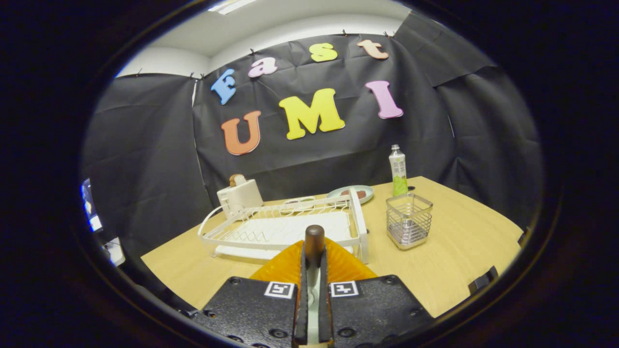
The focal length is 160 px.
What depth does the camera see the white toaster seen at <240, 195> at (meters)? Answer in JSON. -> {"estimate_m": 0.602}
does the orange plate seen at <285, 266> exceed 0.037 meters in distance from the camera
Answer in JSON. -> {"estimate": true}
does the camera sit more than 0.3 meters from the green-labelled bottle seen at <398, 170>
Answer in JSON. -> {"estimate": true}
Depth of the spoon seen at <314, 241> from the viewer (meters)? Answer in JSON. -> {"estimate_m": 0.103}
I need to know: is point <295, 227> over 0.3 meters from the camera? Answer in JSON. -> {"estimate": true}
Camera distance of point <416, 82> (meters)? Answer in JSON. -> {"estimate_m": 0.653}
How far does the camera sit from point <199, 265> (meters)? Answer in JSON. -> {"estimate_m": 0.274}
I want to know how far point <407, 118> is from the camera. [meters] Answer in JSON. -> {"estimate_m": 0.734}
